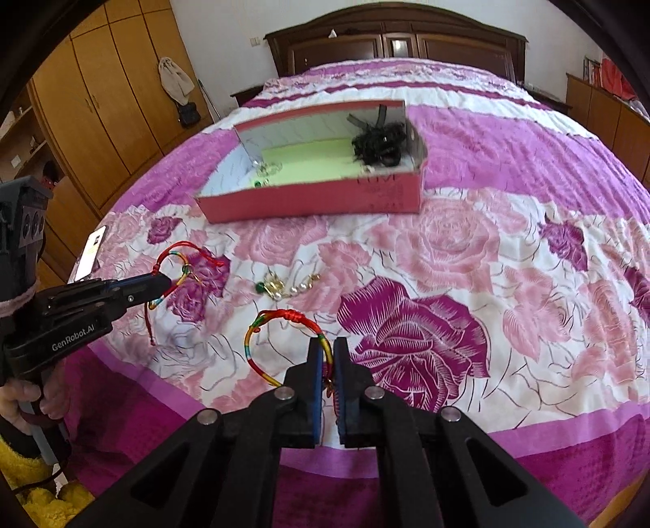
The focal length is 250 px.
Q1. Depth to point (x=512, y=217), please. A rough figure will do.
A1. Around 21 centimetres.

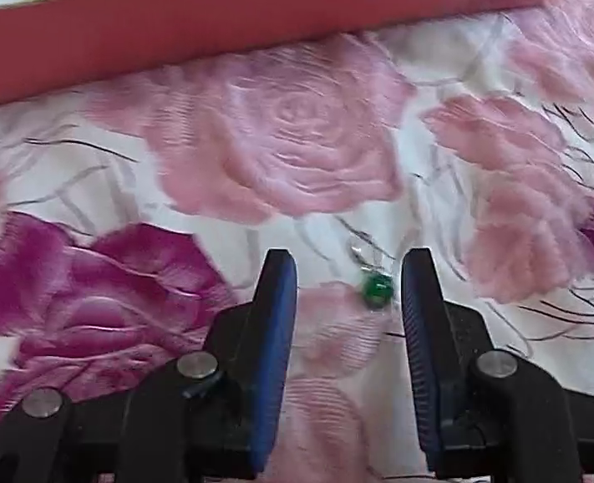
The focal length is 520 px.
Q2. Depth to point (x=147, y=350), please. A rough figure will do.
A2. Around 14 centimetres.

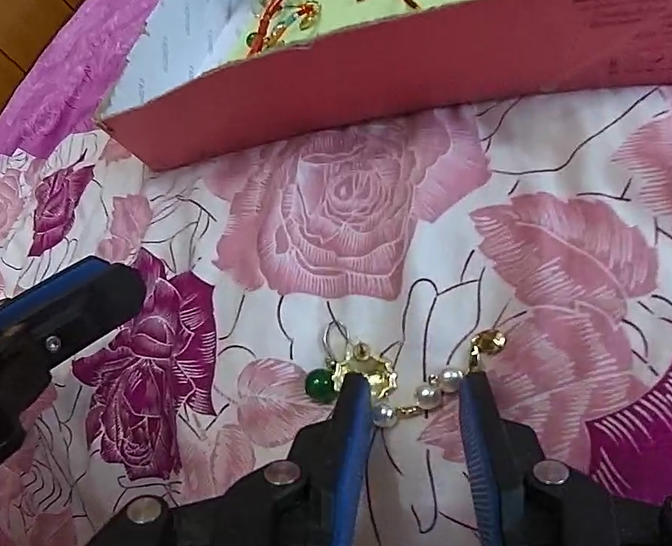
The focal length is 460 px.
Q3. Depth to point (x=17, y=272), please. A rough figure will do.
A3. Around 27 centimetres.

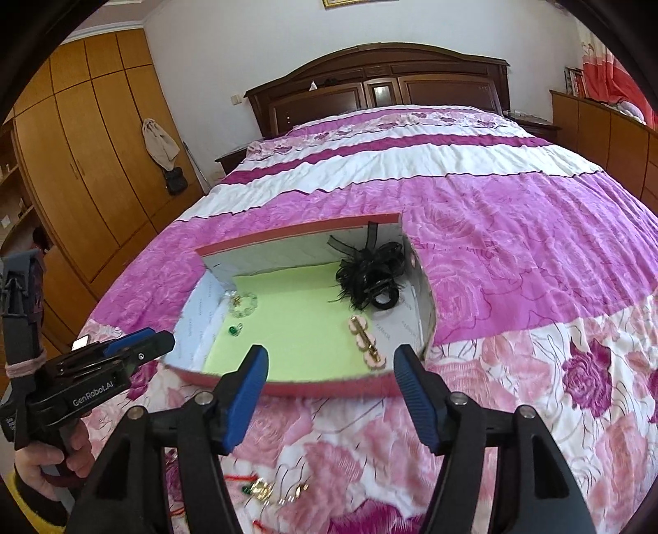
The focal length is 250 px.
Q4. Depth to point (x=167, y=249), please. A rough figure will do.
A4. Around 55 centimetres.

